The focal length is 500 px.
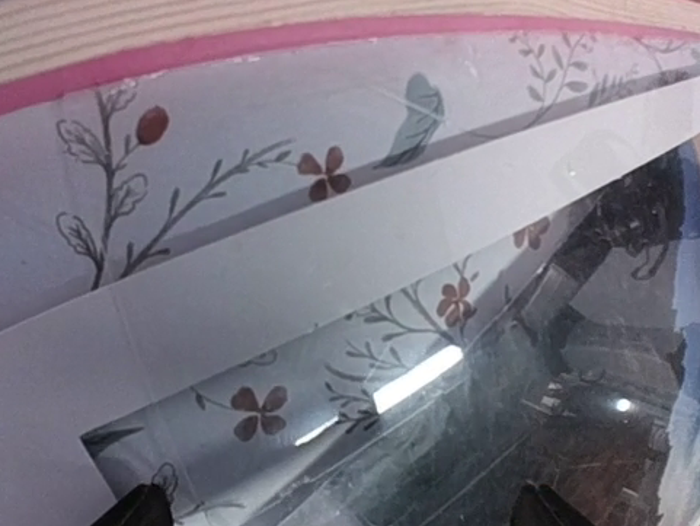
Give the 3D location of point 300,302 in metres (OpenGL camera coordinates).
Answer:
(-0.011, -0.009, -0.107)

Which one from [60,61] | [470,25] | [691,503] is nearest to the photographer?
[60,61]

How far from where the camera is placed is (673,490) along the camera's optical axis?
0.731ft

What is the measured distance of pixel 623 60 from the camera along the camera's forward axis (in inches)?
6.39

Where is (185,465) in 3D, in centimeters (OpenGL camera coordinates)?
(-3.6, -4.4, -9.9)

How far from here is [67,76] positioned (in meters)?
0.075

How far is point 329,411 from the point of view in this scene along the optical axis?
0.114 metres

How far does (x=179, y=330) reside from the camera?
0.095 m

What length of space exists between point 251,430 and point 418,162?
0.244ft

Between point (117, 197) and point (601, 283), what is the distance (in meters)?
0.149

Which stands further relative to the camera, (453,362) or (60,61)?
(453,362)

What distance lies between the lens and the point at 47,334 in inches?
3.23

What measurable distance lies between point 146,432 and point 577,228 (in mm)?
135

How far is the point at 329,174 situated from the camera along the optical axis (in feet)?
0.355

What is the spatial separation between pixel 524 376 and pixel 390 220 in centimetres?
6.8

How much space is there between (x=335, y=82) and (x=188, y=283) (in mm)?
55

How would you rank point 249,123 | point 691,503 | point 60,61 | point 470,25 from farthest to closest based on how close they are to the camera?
point 691,503 > point 470,25 > point 249,123 > point 60,61

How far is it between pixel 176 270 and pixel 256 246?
0.056 ft

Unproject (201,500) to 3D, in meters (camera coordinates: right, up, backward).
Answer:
(-0.034, -0.054, -0.101)

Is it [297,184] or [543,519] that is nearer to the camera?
[543,519]

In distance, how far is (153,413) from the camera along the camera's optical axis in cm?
9.5

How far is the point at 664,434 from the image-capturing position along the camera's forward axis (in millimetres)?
201
